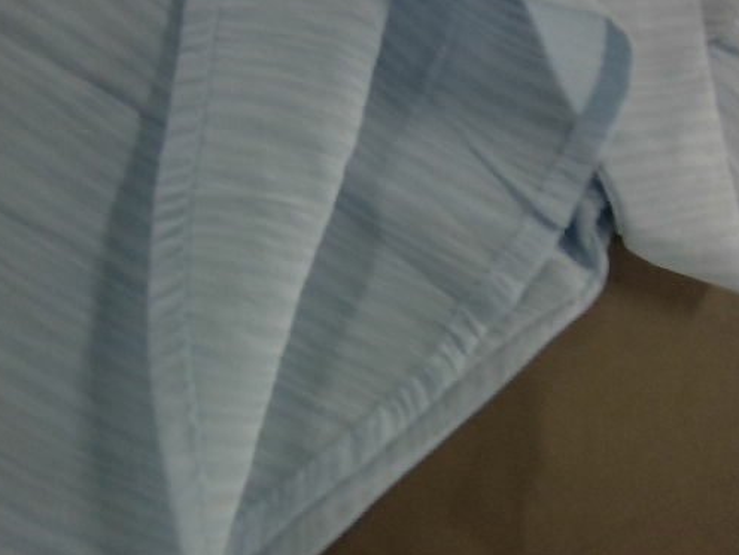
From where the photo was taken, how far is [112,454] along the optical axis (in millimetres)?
145

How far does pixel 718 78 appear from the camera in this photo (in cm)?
19.4

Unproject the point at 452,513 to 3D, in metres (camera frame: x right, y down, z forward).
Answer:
(0.020, 0.057, 0.171)

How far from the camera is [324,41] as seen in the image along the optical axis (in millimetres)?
160

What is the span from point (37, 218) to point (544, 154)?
4.73 inches

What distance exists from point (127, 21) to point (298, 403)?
93mm

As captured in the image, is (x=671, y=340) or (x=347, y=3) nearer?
(x=347, y=3)

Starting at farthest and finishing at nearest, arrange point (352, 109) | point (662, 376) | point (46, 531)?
point (662, 376) → point (352, 109) → point (46, 531)

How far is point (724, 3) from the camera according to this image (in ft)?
0.64

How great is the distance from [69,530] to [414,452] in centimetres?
7.8

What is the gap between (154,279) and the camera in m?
0.15

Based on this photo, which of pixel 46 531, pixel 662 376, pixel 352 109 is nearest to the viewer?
pixel 46 531

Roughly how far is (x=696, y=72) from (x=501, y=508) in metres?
0.13

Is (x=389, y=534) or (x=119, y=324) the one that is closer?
(x=119, y=324)

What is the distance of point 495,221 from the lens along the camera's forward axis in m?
0.17

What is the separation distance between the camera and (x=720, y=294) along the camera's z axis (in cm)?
19.6

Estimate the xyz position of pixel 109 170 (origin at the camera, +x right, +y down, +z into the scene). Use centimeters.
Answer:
(-5.6, -2.3, 14.5)

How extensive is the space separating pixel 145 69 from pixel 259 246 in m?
0.05

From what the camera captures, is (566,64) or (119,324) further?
(566,64)

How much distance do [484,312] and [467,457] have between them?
0.04 m

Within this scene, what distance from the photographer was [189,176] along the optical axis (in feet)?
0.49

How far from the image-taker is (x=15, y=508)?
0.454ft

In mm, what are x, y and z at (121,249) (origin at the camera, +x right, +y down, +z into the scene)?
(-53, -6, 145)
